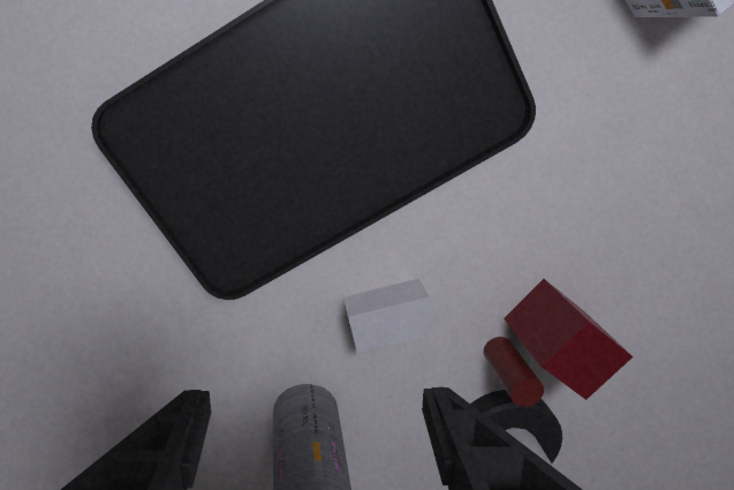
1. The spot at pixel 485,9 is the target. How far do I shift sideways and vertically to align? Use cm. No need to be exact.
11 cm to the right and 9 cm up
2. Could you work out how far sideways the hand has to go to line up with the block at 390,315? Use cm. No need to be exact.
6 cm to the right
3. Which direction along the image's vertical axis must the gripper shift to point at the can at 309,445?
Down
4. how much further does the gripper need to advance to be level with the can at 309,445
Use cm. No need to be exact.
18 cm
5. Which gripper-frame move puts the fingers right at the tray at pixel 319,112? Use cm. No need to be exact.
0 cm to the right, 3 cm up and 26 cm forward
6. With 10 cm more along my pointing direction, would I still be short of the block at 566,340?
Yep
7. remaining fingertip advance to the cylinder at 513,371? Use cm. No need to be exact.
22 cm
